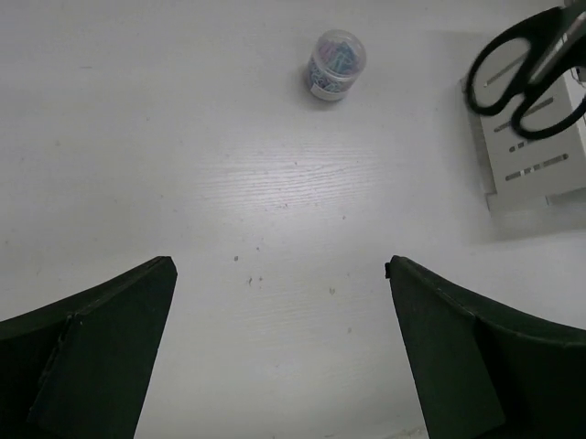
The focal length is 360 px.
Comparing how far point (315, 37) and point (142, 239) are from the camera, the farther is point (315, 37).
Comparing how far point (69, 80) and point (488, 395) are from the camera, the farther is point (69, 80).
Relative to the camera, point (449, 262) sits at a depth of 0.429 meters.
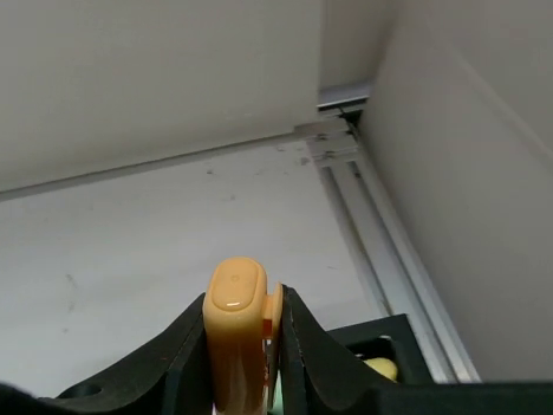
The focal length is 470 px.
Comparing how far point (499, 51) and point (97, 231) are from the camera, the farther is point (97, 231).
Comparing how far point (86, 393) and point (383, 240) are from the camera, the farther is point (383, 240).
Relative to the camera, point (353, 294) sits at a depth of 0.406 meters.
